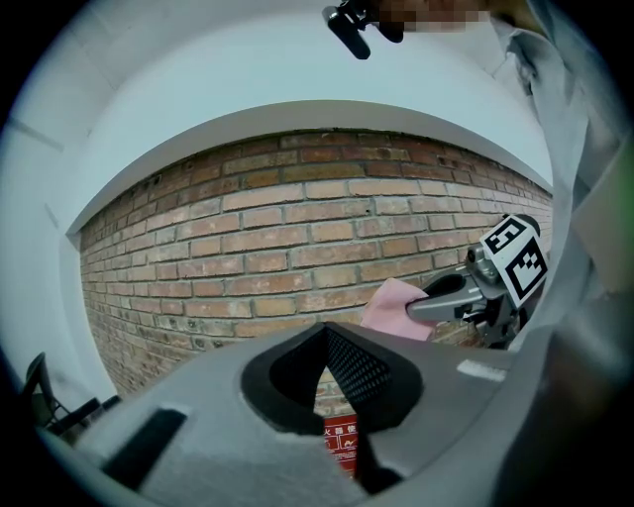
Looking through the camera, the surface at (350, 201) is about 38.8 cm away.
The estimated depth of the surface at (222, 240) from the camera is 37.1 cm.
The camera sees the surface at (413, 137) at a depth of 40.6 cm.
